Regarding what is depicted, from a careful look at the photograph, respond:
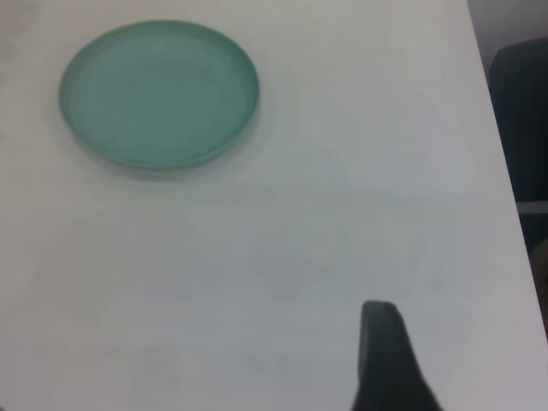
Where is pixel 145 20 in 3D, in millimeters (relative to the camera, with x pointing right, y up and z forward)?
(-138, 212, 589)

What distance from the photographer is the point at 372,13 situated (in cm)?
65.4

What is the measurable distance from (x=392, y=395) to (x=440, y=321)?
0.39 m

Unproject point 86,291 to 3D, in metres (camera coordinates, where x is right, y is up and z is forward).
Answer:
(-0.155, -0.069, 0.443)

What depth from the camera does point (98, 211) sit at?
483 mm

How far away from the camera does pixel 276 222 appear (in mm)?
493

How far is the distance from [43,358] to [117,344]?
0.186ft

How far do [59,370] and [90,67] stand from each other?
0.32m

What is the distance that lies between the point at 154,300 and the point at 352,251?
0.18 metres

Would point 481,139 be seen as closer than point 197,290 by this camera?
No

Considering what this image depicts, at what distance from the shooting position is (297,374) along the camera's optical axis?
1.384 ft

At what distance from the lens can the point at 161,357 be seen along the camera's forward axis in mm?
420

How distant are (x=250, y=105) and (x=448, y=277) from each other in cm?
26.0

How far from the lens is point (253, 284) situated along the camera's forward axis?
45.8 cm

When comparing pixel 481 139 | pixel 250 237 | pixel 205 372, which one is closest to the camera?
pixel 205 372

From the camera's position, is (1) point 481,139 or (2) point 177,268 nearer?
(2) point 177,268

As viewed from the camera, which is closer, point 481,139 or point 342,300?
point 342,300

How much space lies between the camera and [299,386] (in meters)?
0.42

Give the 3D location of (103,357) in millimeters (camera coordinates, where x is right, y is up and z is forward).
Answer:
(-132, -117, 417)

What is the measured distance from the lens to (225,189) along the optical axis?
507 millimetres

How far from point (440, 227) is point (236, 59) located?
283mm

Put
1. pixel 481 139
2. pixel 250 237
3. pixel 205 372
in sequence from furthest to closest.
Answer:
pixel 481 139 → pixel 250 237 → pixel 205 372

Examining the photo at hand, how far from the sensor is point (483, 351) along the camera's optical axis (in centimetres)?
44.1
